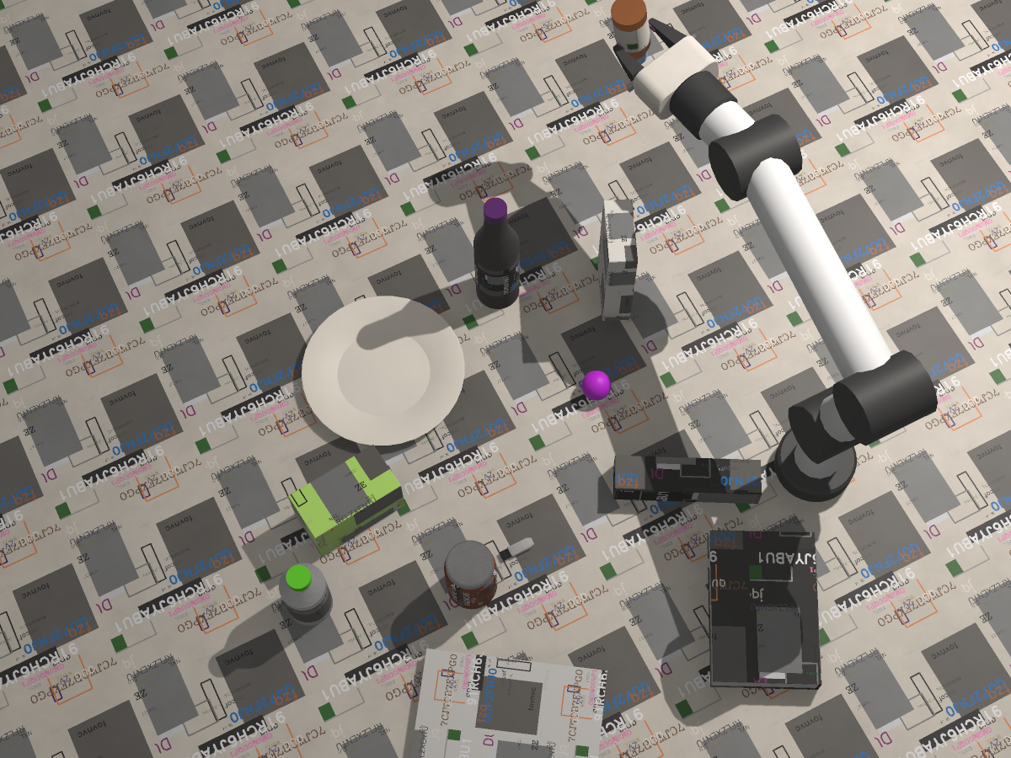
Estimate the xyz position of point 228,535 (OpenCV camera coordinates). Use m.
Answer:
(-0.359, 0.203, 2.114)

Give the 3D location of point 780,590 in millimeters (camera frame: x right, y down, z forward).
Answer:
(346, 266, 2046)

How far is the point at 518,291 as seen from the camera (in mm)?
2236

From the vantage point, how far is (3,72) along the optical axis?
2.40 m

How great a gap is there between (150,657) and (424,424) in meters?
0.46

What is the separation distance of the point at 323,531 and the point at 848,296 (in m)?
0.70

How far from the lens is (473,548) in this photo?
1998 millimetres

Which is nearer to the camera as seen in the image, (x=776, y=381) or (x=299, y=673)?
(x=299, y=673)

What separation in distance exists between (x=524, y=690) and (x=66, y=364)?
2.512 ft

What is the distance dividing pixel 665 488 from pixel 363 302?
487 mm

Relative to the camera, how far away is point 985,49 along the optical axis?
2.40m

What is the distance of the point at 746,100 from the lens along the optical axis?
2.37 m

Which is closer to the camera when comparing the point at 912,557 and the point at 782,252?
the point at 782,252

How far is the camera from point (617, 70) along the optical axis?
2387 millimetres

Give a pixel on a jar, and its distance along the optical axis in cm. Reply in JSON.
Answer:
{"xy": [470, 574], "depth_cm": 198.5}

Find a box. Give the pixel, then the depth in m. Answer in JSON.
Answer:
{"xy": [347, 499], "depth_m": 2.048}

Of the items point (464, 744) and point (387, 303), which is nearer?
point (464, 744)

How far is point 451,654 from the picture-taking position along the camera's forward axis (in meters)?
2.03

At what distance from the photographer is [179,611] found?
2.08 m
